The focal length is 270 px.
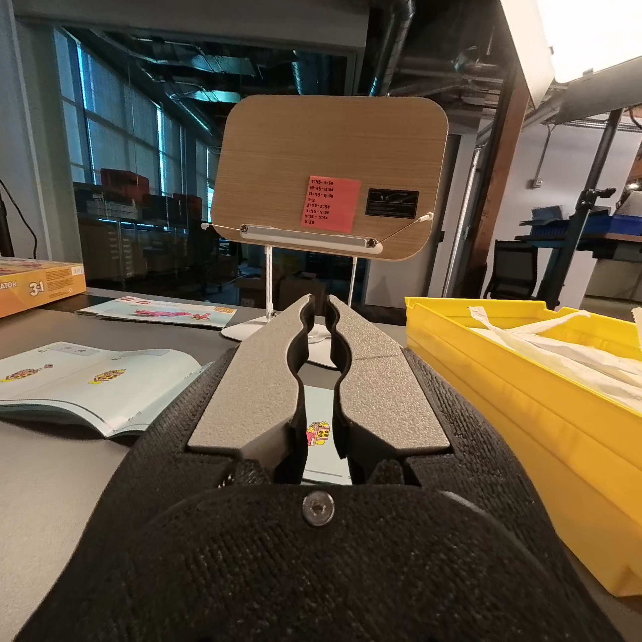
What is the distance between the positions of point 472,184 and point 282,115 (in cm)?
458.5

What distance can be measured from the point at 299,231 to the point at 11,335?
0.398 m

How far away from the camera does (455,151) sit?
3593 mm

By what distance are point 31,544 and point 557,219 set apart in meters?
2.586

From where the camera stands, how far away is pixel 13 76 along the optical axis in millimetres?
2252

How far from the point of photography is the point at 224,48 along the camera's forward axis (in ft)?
9.318

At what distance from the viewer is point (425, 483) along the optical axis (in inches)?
2.26

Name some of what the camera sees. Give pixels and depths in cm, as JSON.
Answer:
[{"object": "open instruction booklet", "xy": [87, 385], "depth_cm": 23.3}, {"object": "closed booklet", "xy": [156, 311], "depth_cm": 49.6}, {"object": "orange box", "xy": [38, 285], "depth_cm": 45.0}, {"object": "wooden book stand", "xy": [330, 156], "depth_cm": 40.4}]

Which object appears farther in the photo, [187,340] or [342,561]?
[187,340]

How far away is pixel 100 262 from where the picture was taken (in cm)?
318.2

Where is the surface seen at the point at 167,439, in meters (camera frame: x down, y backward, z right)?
(0.029, -0.066, -0.038)

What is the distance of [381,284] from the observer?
4122 mm

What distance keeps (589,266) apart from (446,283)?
2482mm

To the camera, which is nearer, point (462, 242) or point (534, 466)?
point (534, 466)

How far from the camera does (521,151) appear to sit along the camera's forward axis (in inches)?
158.34

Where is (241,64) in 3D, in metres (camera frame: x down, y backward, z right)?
(-2.925, -3.074, -0.910)

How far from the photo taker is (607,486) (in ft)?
0.447

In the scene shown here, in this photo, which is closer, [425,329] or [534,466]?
[534,466]
